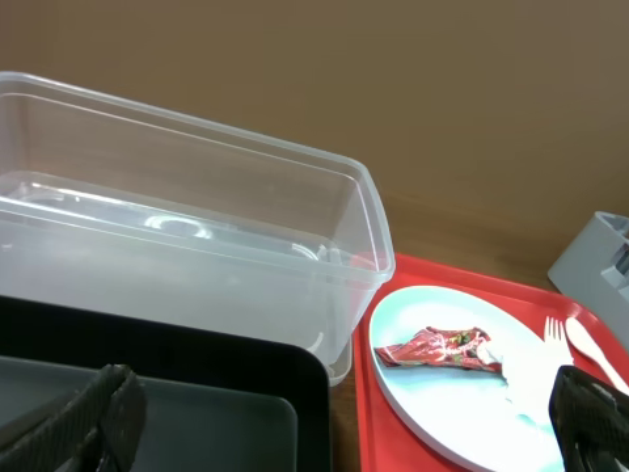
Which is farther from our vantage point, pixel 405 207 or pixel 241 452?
pixel 405 207

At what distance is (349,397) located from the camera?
11.66 inches

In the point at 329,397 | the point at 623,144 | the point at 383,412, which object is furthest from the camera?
the point at 623,144

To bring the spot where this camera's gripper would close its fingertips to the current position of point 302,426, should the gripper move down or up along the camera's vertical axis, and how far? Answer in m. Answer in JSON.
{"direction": "down", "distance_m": 0.084}

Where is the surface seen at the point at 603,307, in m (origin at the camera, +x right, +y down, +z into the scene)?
(0.325, 0.080, 0.451)

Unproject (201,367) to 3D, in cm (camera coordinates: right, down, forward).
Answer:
(-7.1, 8.3, 27.4)

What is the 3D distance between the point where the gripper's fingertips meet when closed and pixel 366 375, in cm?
22.7

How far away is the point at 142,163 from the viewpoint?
40.1 centimetres

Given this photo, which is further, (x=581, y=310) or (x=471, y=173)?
(x=471, y=173)

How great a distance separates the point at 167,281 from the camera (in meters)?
0.257

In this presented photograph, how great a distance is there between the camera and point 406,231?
1.783 ft

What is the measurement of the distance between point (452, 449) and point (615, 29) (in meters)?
0.571

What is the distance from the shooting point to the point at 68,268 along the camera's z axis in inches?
10.08

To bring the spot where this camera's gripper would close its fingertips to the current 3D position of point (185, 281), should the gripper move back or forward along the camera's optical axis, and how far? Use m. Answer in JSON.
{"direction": "forward", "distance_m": 0.163}

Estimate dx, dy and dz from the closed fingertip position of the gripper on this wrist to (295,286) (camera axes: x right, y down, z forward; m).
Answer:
(-0.018, -0.003, 0.165)

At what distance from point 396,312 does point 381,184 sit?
304 mm

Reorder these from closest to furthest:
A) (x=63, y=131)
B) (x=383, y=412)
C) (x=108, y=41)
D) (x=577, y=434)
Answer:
1. (x=577, y=434)
2. (x=383, y=412)
3. (x=63, y=131)
4. (x=108, y=41)

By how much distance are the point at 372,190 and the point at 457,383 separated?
6.72 inches

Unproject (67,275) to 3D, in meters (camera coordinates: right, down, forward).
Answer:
(-0.143, 0.023, 0.258)

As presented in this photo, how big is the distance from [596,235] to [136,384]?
53.8 centimetres

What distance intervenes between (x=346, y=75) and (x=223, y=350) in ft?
1.345

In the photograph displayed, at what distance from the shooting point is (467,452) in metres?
0.281

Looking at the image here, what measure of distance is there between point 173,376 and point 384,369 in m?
0.150

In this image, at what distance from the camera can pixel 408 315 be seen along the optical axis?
377 millimetres

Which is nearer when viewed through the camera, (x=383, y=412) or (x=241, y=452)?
(x=241, y=452)

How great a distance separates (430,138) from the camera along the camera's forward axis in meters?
0.598

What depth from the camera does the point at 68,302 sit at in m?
0.267
